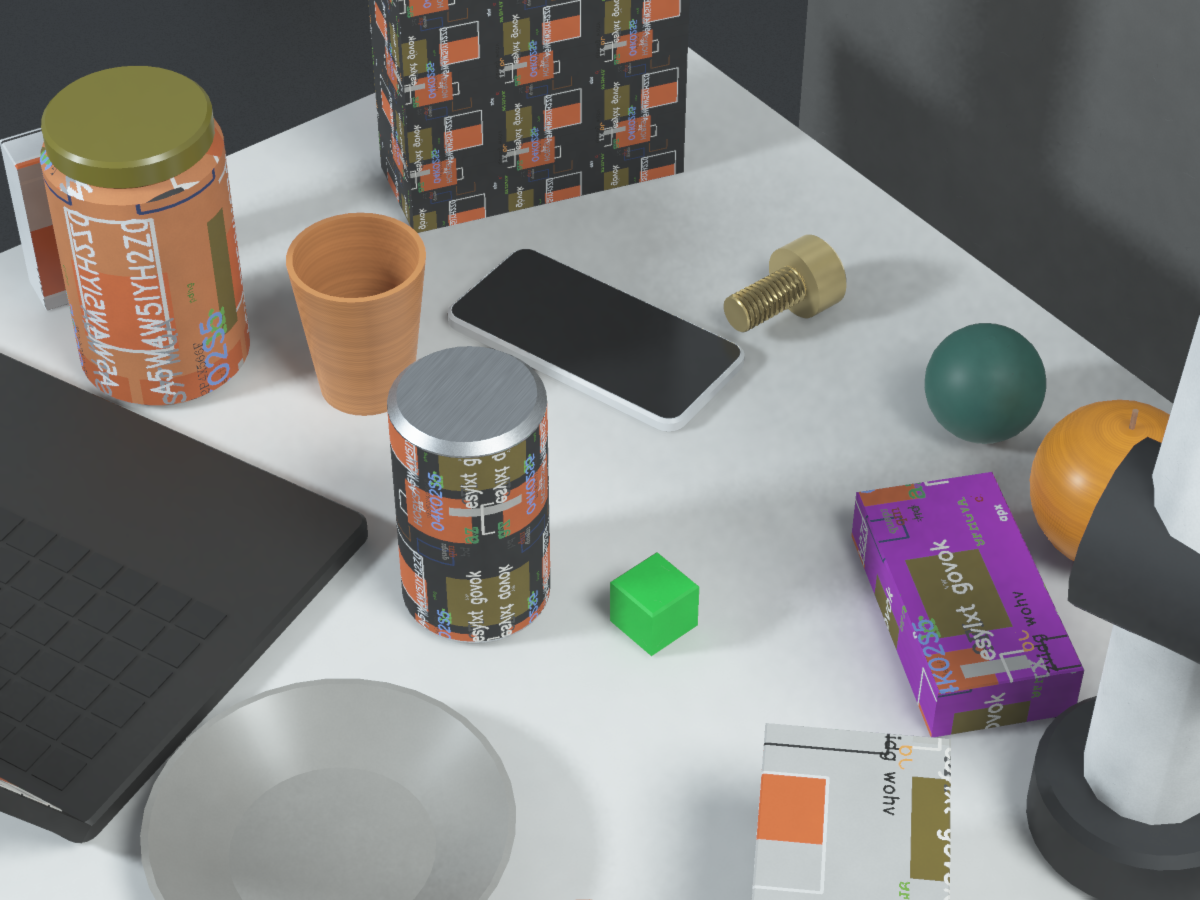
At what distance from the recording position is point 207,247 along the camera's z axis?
110.6cm

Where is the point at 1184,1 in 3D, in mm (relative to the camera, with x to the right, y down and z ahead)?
(311, -239, 1281)

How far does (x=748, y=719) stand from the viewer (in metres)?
1.023

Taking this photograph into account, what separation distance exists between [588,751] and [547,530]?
0.097 metres

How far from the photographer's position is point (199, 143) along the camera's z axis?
1.075 metres

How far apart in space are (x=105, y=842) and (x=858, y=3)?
783 millimetres

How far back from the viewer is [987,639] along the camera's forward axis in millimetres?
1016

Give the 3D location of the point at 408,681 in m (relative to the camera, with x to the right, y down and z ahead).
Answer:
(-0.083, 0.100, 1.038)

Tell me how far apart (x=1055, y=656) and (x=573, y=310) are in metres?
0.320

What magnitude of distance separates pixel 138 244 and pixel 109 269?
2.2 cm

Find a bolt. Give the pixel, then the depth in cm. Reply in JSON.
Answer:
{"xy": [791, 285], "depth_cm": 118.9}

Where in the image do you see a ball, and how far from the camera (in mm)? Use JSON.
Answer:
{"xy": [985, 383], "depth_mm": 1104}

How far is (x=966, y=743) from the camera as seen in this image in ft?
3.328

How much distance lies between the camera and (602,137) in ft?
4.120

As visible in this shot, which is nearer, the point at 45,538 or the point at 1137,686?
the point at 1137,686

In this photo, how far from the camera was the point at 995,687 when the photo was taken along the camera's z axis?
3.282 feet

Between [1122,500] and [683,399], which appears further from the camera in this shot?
[683,399]

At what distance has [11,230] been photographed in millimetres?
2543
